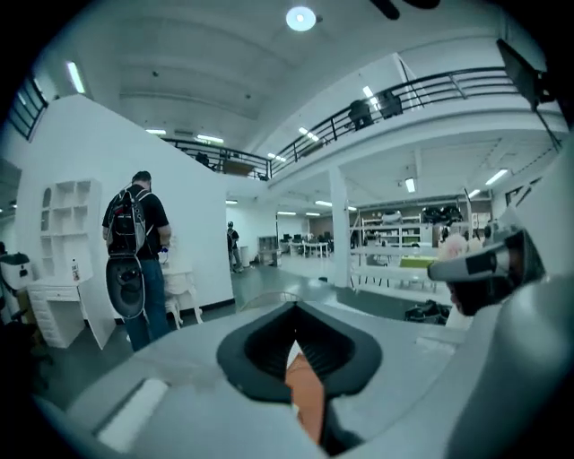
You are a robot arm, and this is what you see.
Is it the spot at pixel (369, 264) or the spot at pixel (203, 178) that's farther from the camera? spot at pixel (369, 264)
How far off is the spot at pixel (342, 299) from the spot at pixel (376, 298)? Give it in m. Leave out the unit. 0.59
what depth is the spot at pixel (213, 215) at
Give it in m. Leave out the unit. 1.84
